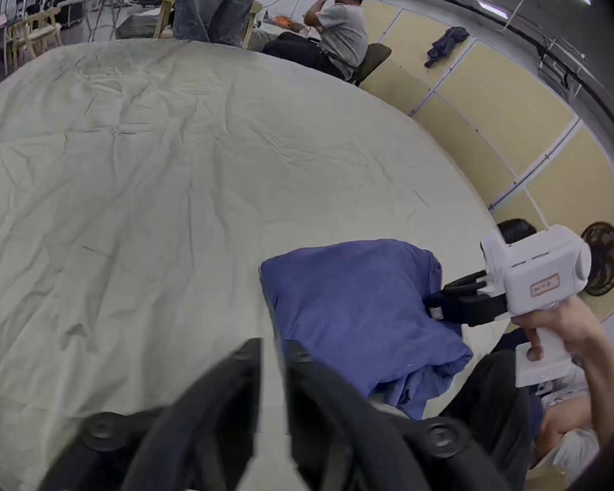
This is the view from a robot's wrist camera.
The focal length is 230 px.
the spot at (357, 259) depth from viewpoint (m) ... 0.233
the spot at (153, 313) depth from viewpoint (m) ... 0.147
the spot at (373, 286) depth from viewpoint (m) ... 0.220
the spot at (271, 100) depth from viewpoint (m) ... 0.418
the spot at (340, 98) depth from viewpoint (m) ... 0.661
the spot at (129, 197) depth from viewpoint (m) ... 0.181
